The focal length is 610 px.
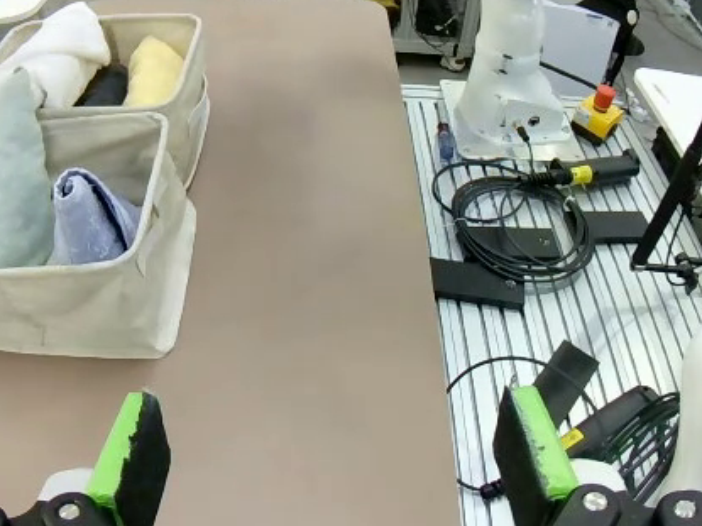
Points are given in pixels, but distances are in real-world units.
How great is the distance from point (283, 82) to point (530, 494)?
857 millimetres

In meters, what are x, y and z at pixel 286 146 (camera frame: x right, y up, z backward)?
(-0.084, 0.153, -0.792)

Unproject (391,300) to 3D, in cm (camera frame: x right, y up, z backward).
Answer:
(4.3, -3.9, -64.0)

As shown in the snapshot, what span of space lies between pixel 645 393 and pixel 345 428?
0.417 m

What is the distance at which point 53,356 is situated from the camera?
557mm

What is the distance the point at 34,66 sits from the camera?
0.597 m

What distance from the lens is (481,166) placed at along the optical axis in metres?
1.025

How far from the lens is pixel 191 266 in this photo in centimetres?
64.9

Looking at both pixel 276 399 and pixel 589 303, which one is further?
pixel 589 303

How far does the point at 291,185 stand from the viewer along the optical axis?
2.442 feet

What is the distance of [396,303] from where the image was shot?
639 mm

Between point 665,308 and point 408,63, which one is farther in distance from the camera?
point 408,63

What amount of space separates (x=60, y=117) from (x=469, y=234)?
578 millimetres

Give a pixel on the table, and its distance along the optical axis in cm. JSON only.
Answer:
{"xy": [301, 251], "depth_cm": 67.4}

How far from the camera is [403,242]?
0.697m

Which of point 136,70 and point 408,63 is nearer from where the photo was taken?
point 136,70

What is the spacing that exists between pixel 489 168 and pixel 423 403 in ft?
1.866

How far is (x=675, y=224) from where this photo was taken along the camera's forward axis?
3.153 ft
